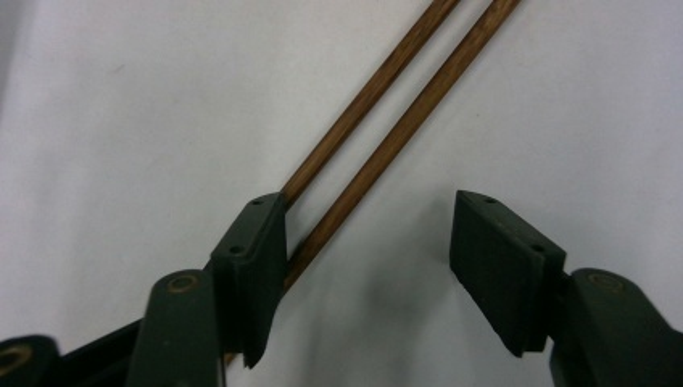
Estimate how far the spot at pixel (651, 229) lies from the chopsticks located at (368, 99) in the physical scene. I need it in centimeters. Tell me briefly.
Around 9.5 cm.
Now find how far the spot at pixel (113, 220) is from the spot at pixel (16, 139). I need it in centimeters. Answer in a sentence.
They're about 4.2 cm apart.
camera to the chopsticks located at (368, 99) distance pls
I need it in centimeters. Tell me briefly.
About 10.8 cm from the camera.
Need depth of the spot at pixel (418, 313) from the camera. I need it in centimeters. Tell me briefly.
Roughly 10.7 cm from the viewpoint.
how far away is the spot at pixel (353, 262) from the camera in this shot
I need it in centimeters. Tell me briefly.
10.9 cm from the camera.
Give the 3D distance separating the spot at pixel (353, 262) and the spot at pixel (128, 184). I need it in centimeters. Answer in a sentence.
That's roughly 7.7 cm.
